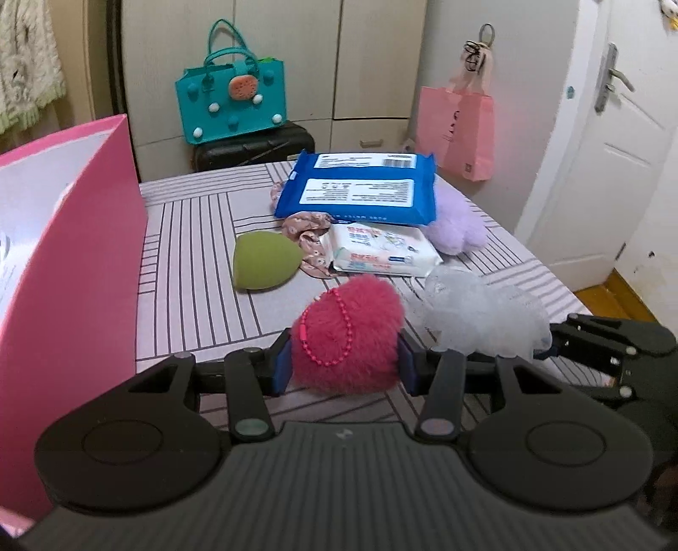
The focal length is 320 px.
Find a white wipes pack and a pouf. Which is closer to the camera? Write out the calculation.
White wipes pack: pixel (382, 252), depth ≈ 23.0 cm
Pouf: pixel (479, 314), depth ≈ 15.5 cm
Depths: 15.5 < 23.0
Answer: pouf
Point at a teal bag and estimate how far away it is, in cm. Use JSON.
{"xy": [231, 102], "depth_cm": 72.9}
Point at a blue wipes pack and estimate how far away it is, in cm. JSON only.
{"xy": [360, 191], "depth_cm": 25.2}
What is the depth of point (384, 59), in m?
0.980
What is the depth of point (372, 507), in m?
0.037
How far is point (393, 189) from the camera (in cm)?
24.6
